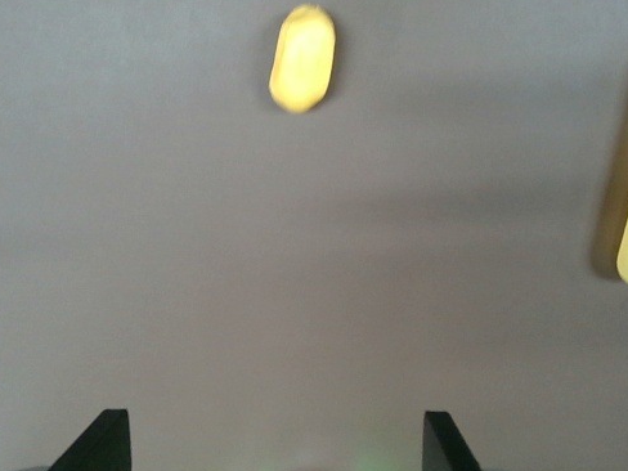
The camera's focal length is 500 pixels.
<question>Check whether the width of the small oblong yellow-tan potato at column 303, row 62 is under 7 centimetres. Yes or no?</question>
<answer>Yes.</answer>
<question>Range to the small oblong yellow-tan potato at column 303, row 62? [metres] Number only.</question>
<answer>0.450</answer>
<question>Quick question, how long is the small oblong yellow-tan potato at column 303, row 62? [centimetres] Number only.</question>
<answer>9.5</answer>
